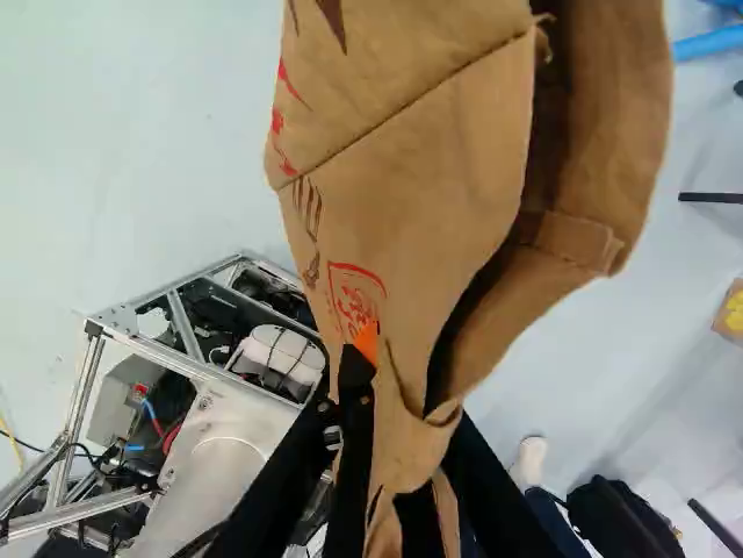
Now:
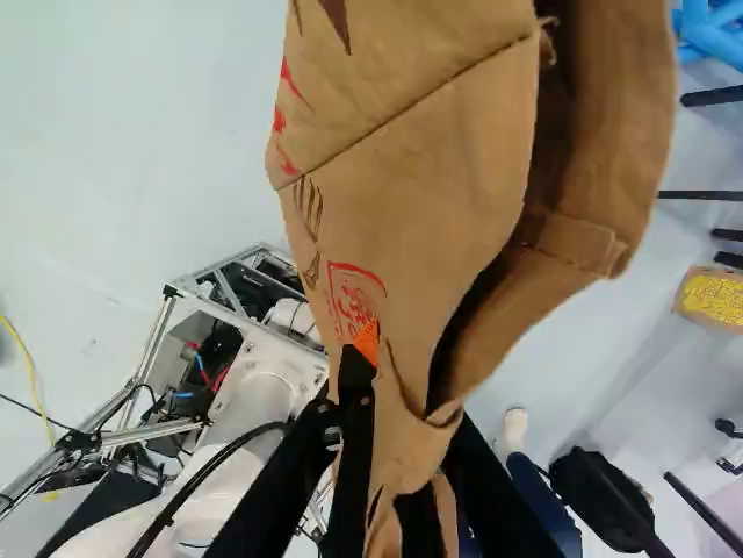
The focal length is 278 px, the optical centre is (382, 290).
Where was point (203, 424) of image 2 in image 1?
[153, 494]
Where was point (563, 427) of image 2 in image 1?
[584, 454]
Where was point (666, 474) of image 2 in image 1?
[691, 501]
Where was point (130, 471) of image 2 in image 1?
[75, 535]
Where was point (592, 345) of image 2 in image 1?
[622, 367]
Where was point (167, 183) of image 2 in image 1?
[134, 179]
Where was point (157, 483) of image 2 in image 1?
[108, 549]
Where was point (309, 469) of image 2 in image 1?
on the gripper
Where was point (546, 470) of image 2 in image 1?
[563, 499]
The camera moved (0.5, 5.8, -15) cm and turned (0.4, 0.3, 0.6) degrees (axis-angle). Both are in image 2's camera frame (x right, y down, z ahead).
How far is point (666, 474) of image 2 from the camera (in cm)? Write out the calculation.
Match in image 1: (691, 501)
Lens distortion: too large to triangulate
Estimated depth ~ 156.4 cm
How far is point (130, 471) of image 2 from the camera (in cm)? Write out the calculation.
Match in image 1: (75, 535)
Lens distortion: too large to triangulate
Estimated depth ~ 66.6 cm
